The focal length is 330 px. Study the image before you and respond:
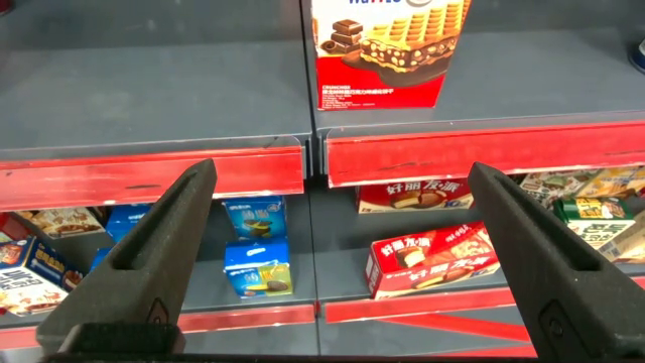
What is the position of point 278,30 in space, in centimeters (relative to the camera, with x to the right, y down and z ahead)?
(-4.4, -15.5, 33.9)

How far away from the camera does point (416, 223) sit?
0.655m

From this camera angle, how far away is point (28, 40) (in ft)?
1.122

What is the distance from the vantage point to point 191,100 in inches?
10.99

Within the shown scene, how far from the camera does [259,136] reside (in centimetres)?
25.3

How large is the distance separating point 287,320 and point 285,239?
163mm

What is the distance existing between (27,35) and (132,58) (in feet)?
0.452

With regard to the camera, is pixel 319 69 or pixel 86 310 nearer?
pixel 86 310

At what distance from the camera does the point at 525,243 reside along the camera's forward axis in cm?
8.9

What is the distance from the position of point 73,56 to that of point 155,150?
0.168 meters

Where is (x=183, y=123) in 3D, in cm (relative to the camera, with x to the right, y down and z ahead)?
(-11.0, -4.6, 26.3)

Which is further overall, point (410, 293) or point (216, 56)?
point (410, 293)

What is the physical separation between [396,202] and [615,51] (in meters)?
0.399

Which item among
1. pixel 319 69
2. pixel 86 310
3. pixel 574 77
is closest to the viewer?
pixel 86 310

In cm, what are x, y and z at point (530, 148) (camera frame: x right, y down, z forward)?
(16.7, -2.5, 26.1)

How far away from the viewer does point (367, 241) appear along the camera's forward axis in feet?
2.083

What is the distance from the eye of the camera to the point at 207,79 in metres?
0.295

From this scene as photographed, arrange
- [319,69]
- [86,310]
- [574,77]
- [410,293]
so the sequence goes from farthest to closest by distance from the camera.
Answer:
1. [410,293]
2. [574,77]
3. [319,69]
4. [86,310]

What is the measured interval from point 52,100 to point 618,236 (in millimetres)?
752

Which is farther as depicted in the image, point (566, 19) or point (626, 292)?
point (566, 19)

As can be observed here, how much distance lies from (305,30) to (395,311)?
0.478 meters

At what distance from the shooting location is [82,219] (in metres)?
0.583

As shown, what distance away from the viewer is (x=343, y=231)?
649 mm
